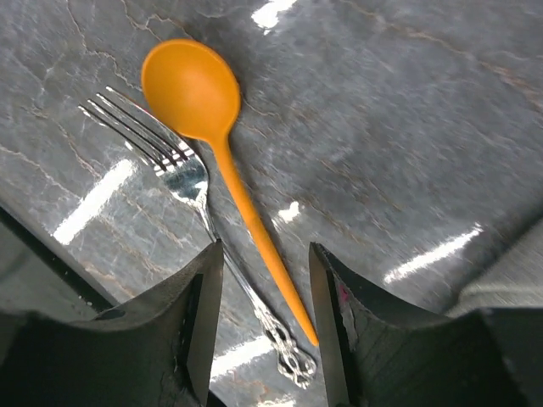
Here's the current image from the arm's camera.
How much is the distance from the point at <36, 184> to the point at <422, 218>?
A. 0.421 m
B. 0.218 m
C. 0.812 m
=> B. 0.218 m
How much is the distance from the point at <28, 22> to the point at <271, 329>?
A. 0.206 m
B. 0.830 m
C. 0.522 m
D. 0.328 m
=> A. 0.206 m
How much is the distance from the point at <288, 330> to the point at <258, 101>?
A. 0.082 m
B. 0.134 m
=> B. 0.134 m
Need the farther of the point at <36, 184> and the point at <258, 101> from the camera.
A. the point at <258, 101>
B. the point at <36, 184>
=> B. the point at <36, 184>
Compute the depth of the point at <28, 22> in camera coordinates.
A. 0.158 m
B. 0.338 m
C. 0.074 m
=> A. 0.158 m
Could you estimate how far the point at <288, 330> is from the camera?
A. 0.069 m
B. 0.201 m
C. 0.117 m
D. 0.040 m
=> B. 0.201 m
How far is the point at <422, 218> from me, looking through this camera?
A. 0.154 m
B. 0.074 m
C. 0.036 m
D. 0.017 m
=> A. 0.154 m
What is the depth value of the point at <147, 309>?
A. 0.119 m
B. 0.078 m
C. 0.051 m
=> B. 0.078 m
